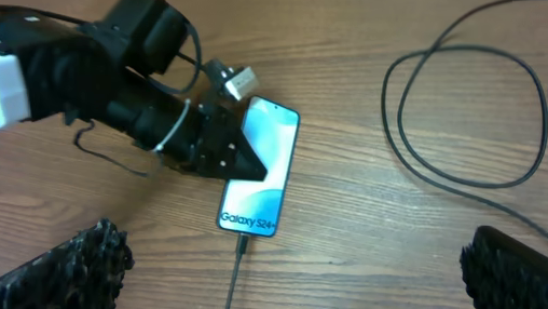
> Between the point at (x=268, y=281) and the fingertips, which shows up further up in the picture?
the fingertips
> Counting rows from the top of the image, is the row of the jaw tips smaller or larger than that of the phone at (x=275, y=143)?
larger
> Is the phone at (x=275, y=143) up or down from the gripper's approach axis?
down
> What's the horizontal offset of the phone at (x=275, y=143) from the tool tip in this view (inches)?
left by 1.4 in
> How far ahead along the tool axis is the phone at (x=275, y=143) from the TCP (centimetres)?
31.2 cm
